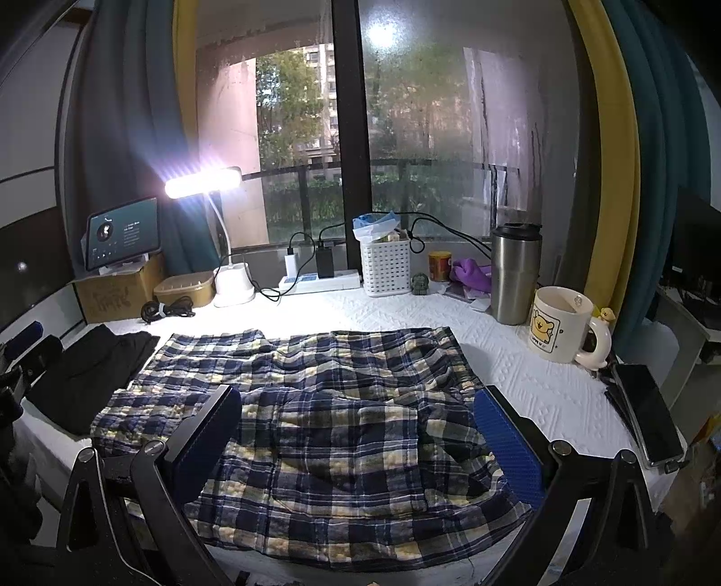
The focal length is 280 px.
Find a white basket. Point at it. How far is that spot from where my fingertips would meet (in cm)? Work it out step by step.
Where the fingertips would meet: pixel (358, 385), depth ≈ 12.9 cm
White basket: pixel (386, 261), depth ≈ 55.0 cm
Forward = object depth - fingertip depth = 55.0 - 12.9 = 42.1 cm
Right of the fingertips ≈ 6.0 cm
Down from the fingertips ≈ -13.0 cm
Total distance = sqrt(forward^2 + right^2 + down^2) = sqrt(42.1^2 + 6.0^2 + (-13.0)^2) = 44.5 cm
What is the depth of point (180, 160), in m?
0.490
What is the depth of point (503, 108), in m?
0.505
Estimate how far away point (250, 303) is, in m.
0.601
